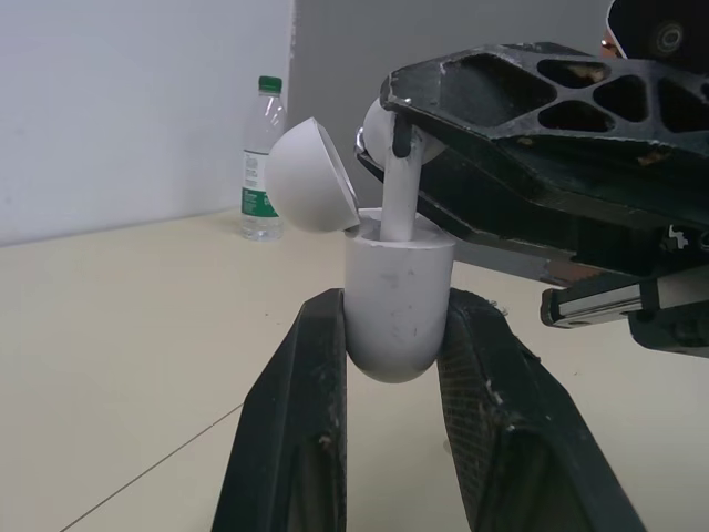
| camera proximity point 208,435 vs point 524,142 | point 524,142 |
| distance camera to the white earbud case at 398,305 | 0.077 m |
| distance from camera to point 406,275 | 0.075 m |
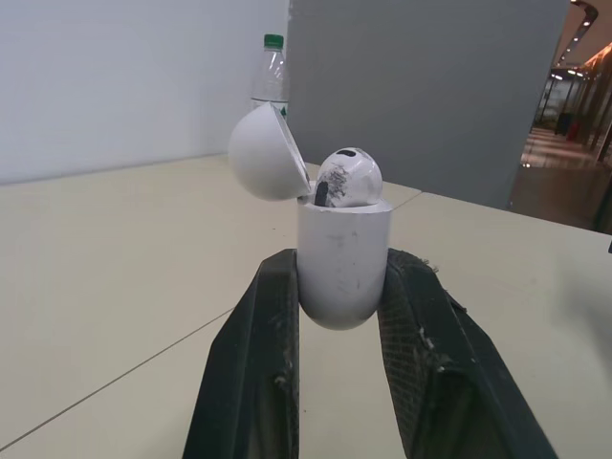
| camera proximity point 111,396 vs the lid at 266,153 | the lid at 266,153 |
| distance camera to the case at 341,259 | 0.077 m |
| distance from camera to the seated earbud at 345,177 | 0.076 m |
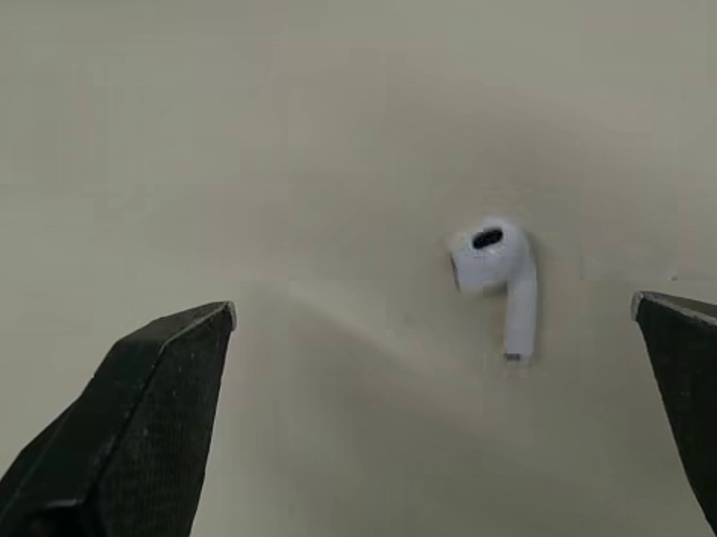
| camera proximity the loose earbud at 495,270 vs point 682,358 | point 682,358 |
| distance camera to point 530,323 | 0.126 m |
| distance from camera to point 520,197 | 0.133 m |
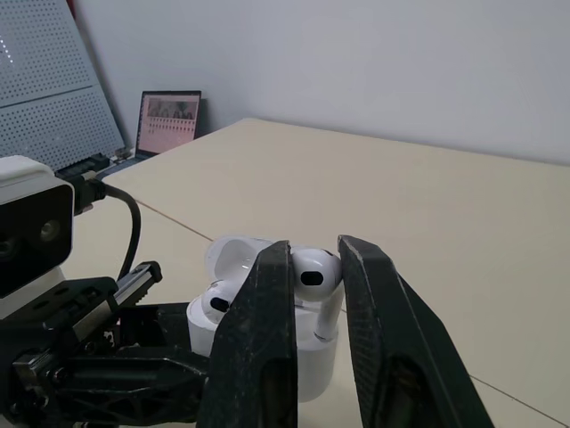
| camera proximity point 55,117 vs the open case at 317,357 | the open case at 317,357 |
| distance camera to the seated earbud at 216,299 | 0.118 m |
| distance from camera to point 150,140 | 1.024 m |
